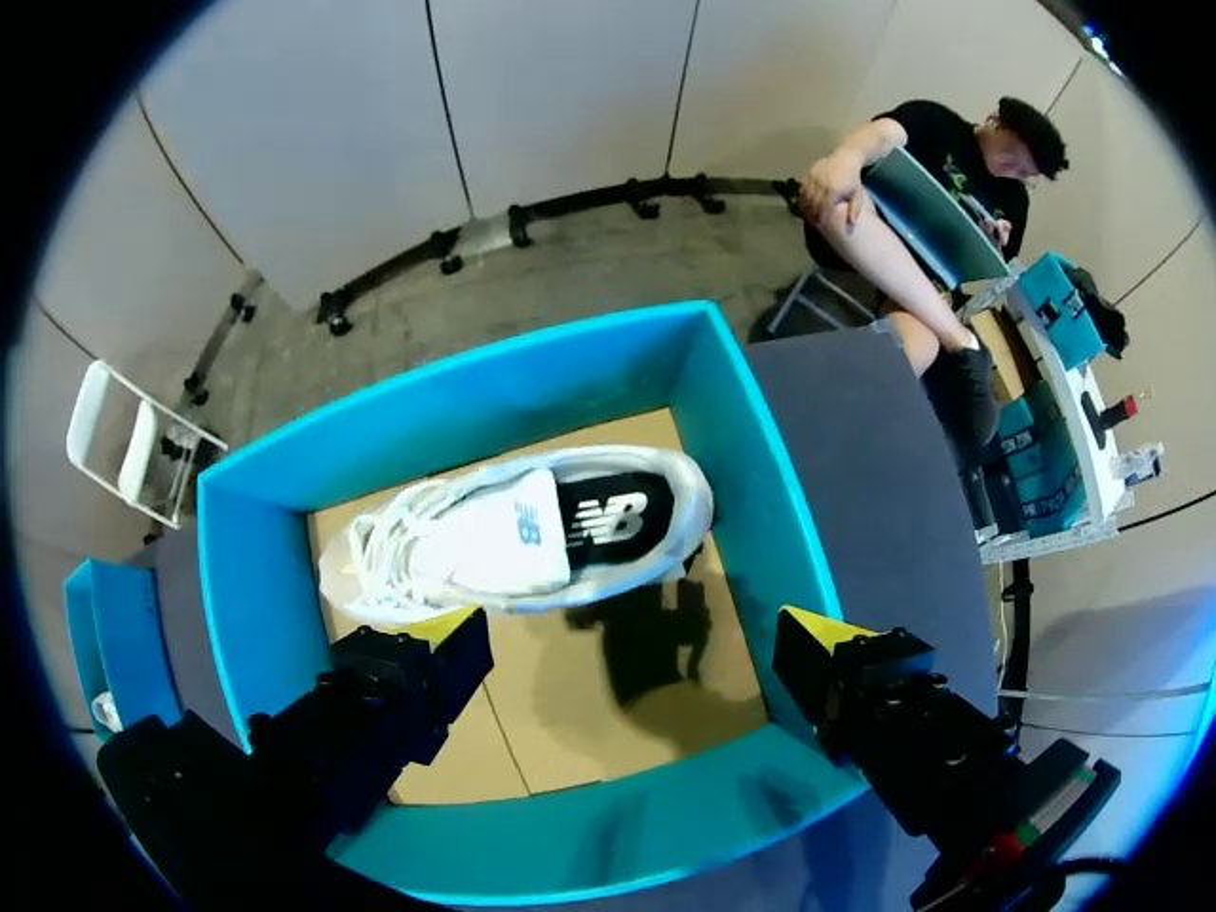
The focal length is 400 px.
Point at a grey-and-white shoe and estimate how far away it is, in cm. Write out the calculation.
Pixel: (512, 542)
Endpoints: (507, 459), (527, 612)
Size in the image = sqrt((527 - 507)^2 + (612 - 459)^2) = 154 px
Real size ≈ 8.4 cm
Distance from the camera = focal length * real size / size in the image = 400 * 8.4 / 154 = 21.8 cm
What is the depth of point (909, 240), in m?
0.69
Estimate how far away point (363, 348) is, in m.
1.16
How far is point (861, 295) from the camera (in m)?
1.41
